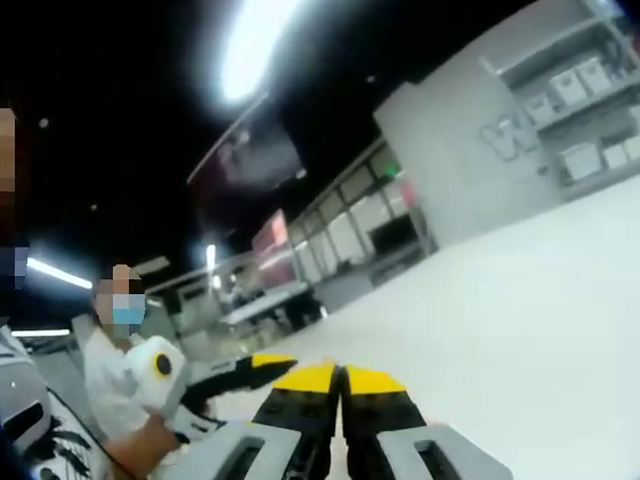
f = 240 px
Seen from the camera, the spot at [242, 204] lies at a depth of 0.8 meters.
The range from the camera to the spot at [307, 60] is 2.1 meters.
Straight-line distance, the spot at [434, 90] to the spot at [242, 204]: 3.1 meters.
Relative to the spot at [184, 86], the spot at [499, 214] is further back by 0.7 meters.
